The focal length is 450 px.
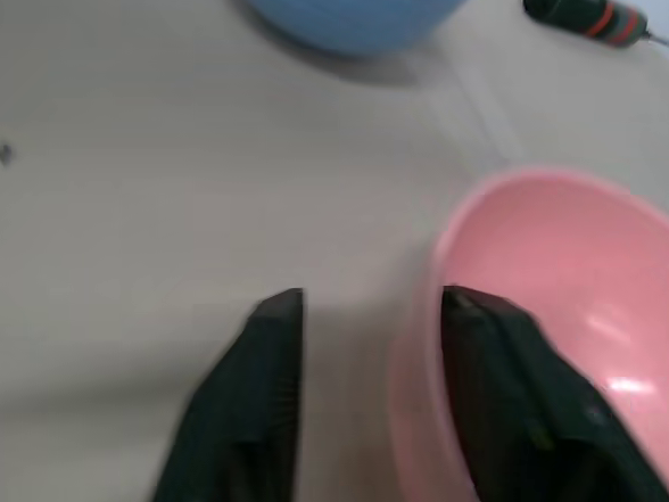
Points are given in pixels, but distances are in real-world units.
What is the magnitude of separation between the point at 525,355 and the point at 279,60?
177mm

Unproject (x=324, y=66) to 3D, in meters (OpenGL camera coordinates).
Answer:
(-0.005, 0.087, -0.211)

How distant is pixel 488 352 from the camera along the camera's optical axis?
0.232ft

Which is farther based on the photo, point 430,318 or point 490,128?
point 490,128

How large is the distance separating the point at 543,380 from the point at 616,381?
12.3cm

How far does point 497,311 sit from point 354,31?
5.53 inches

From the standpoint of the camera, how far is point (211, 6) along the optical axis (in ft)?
0.657

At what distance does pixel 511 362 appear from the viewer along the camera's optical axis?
68 millimetres

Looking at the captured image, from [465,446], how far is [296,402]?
0.031 meters

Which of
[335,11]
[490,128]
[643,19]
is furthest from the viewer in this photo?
[643,19]

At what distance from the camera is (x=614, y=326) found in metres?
0.159

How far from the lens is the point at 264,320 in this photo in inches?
3.09

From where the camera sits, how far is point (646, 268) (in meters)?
0.150

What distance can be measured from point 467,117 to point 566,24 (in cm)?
17.7

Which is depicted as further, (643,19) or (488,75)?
(643,19)

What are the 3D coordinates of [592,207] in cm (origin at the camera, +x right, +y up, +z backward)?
(8.1, 1.4, -14.0)

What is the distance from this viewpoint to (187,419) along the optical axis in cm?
6.2

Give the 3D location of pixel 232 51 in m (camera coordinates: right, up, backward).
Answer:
(-0.044, 0.087, -0.193)

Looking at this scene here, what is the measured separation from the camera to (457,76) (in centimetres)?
26.1

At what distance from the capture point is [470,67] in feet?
0.896

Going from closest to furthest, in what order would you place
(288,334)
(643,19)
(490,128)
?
1. (288,334)
2. (490,128)
3. (643,19)
